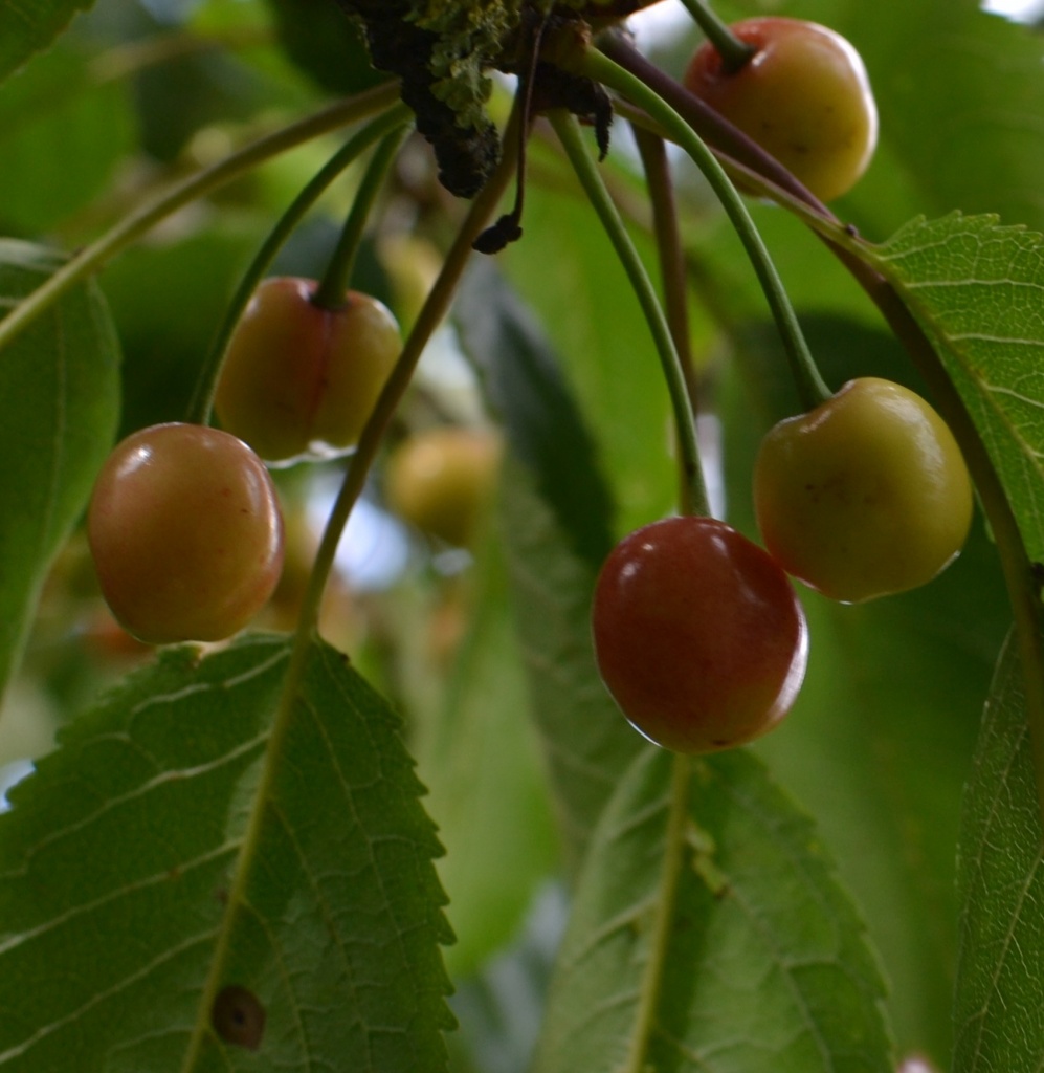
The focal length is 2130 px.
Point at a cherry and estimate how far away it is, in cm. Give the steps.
Position in the image: (696, 634)
Edge pixels: (649, 525), (746, 742)
Span in the image = √((746 − 649)² + (742 − 525)²) = 238 px
Physical span ≈ 1.9 cm
Distance from the camera = focal length × physical span ÷ span in the image = 2130 × 1.9 ÷ 238 = 17.0 cm
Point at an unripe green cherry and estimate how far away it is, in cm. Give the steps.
Position in the image: (863, 493)
Edge pixels: (764, 542), (955, 445)
Span in the image = √((955 − 764)² + (542 − 445)²) = 214 px
Physical span ≈ 1.7 cm
Distance from the camera = focal length × physical span ÷ span in the image = 2130 × 1.7 ÷ 214 = 16.9 cm
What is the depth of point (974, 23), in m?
0.247
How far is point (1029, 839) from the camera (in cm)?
17.3
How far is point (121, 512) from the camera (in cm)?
17.0
